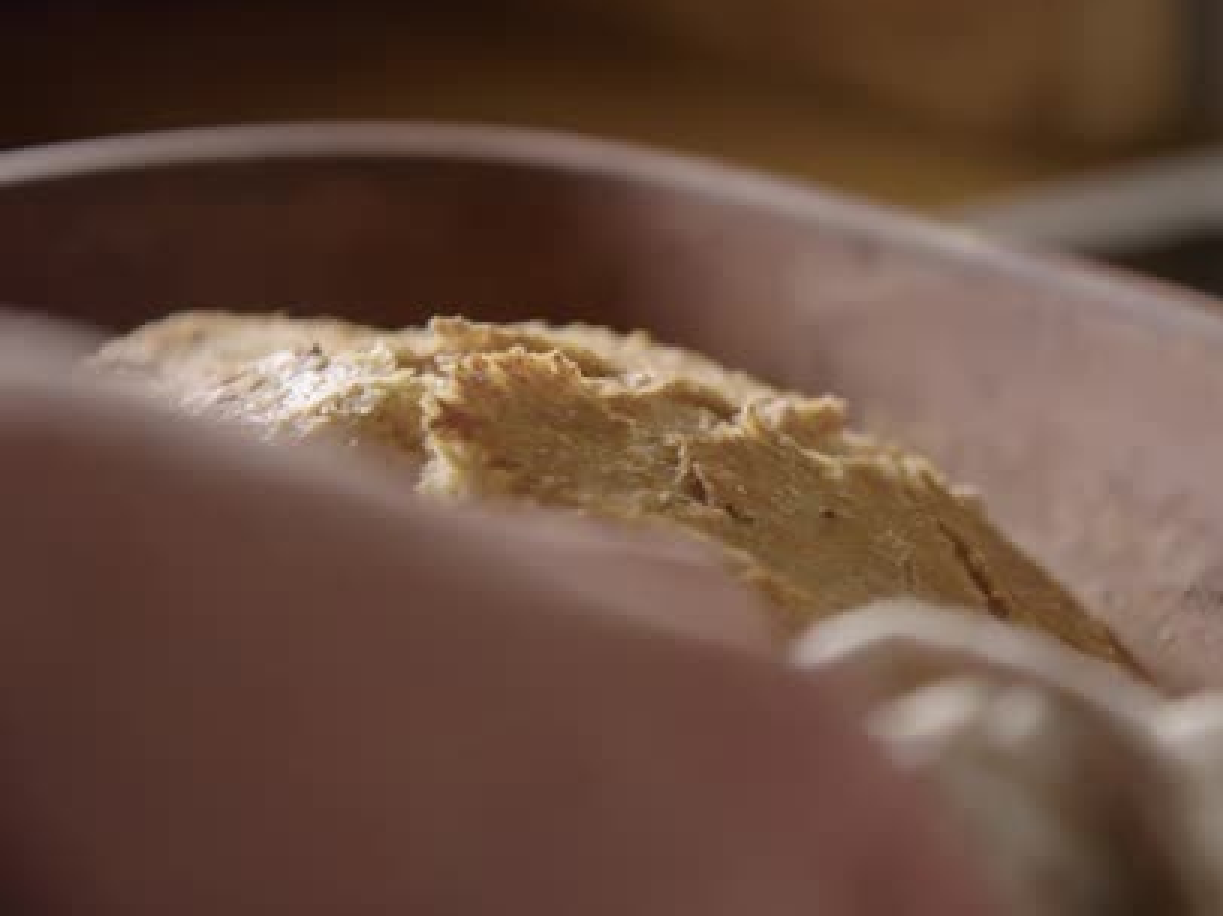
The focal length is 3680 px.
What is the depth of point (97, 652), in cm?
43.0
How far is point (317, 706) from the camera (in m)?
0.433
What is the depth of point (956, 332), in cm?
74.3
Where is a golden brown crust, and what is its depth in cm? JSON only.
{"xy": [622, 450], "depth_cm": 62.2}
